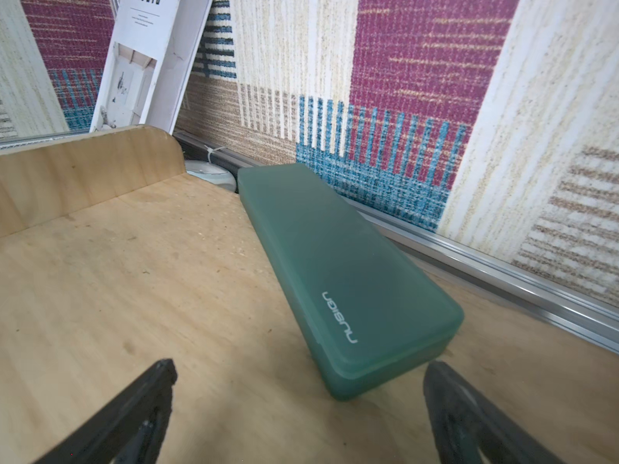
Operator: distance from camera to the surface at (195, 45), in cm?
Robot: ~36.9cm.
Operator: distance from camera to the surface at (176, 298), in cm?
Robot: ~15.2cm.
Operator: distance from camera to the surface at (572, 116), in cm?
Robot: ~20.5cm.
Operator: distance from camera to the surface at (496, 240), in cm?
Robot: ~27.5cm.
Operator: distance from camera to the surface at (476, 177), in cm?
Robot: ~26.1cm.
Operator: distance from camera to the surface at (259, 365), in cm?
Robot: ~12.5cm.
